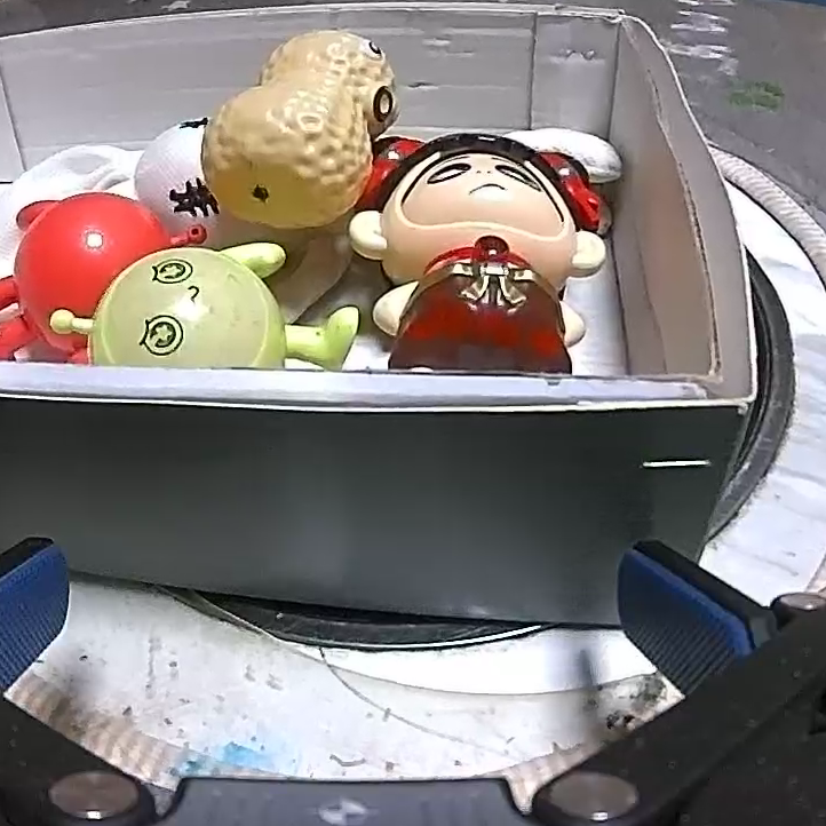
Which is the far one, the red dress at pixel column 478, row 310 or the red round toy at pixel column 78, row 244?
red round toy
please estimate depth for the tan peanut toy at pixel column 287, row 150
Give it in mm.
207
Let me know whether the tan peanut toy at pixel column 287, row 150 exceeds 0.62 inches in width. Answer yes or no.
yes
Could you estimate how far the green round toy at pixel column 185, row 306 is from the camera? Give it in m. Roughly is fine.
0.19
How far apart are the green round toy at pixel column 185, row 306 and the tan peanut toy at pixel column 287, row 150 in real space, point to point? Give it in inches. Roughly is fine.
2
